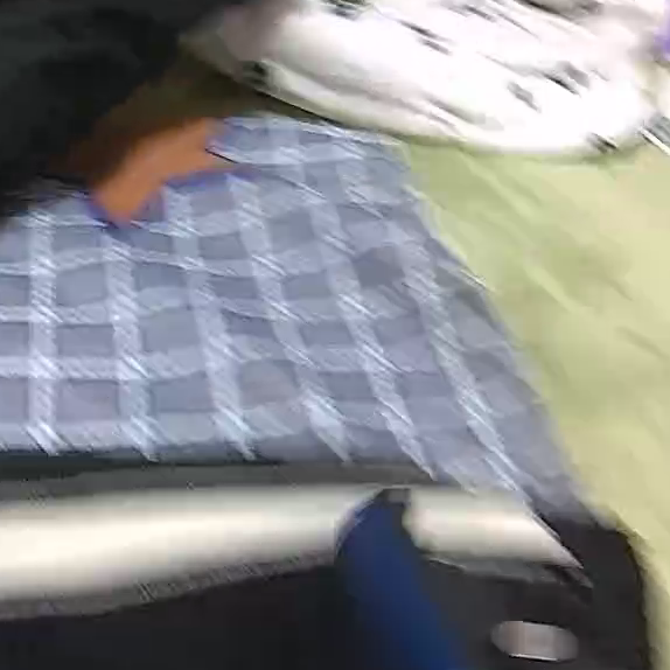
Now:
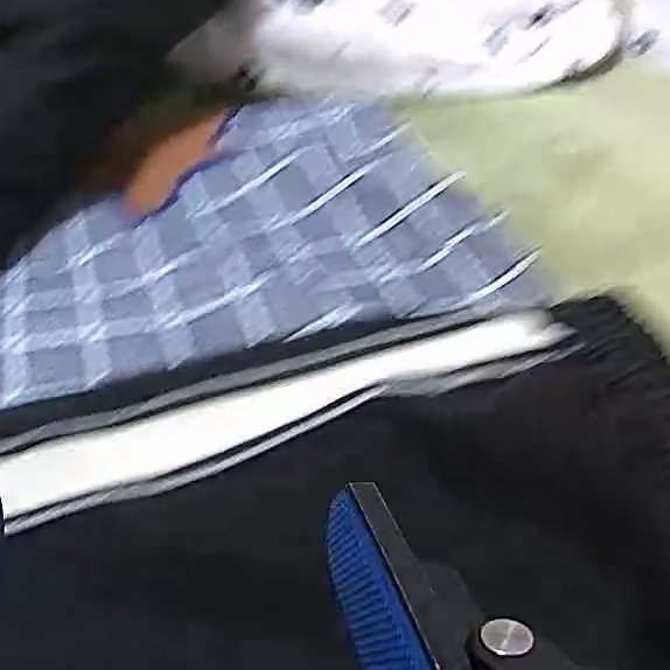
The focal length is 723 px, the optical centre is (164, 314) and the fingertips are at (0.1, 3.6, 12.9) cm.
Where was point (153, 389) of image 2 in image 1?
[109, 462]
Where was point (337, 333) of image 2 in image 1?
[327, 465]
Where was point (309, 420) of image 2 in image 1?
[276, 561]
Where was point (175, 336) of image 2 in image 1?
[135, 392]
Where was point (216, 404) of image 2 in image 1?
[176, 502]
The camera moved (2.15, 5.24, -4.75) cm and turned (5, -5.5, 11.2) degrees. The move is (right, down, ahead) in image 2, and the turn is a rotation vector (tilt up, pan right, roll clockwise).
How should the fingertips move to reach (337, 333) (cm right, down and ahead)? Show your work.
Match in image 1: (327, 465)
Lens distortion: small
Corrected for the turn = (327, 465) rotated by (-5, 5.5, -11.2) degrees = (440, 494)
Disparity in y = 494 - 333 = 161 px
Pixels from centre = 494 - 314 = 180 px
Depth = (focal length * move down - pixels from centre * move ahead) / disparity = (723 * 5.24 - 180 * (-4.75)) / 161 = (3788.52 - (-855)) / 161 = 4643.52 / 161 = 28.8 cm
Right of the camera ≈ 7.1 cm
Down from the camera ≈ 0.8 cm
From the fingertips = (right, down, depth) - fingertips = (7.1, 0.8, 28.8) - (0.1, 3.6, 12.9) = (7.0, -2.8, 15.9) cm
Between the fingers? no
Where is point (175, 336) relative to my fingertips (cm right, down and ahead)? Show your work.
Match in image 1: (135, 392)
Lens distortion: small
Corrected for the turn = (135, 392) rotated by (-5, 5.5, -11.2) degrees = (226, 454)
Disparity in y = 454 - 336 = 118 px
Pixels from centre = 454 - 314 = 140 px
Depth = (focal length * move down - pixels from centre * move ahead) / disparity = (723 * 5.24 - 140 * (-4.75)) / 118 = (3788.52 - (-665)) / 118 = 4453.52 / 118 = 37.7 cm
Right of the camera = (x - centre x) * depth / focal length = (175 - 164) * 37.7 / 723 = 0.6 cm
Down from the camera = (y - centre y) * depth / focal length = (336 - 314) * 37.7 / 723 = 1.1 cm
From the fingertips = (right, down, depth) - fingertips = (0.6, 1.1, 37.7) - (0.1, 3.6, 12.9) = (0.5, -2.5, 24.8) cm
Between the fingers? no
